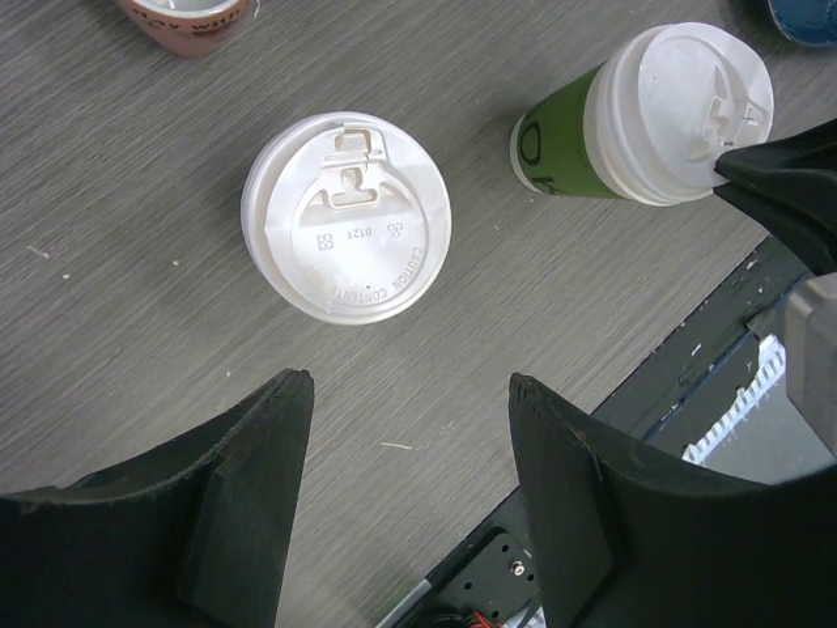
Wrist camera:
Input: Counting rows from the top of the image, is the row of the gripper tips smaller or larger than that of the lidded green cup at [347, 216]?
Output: Larger
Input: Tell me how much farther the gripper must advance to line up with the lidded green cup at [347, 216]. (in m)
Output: 0.086 m
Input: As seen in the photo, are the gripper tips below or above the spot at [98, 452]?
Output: Above
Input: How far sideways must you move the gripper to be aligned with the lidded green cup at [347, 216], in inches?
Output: Left: 1.0 in
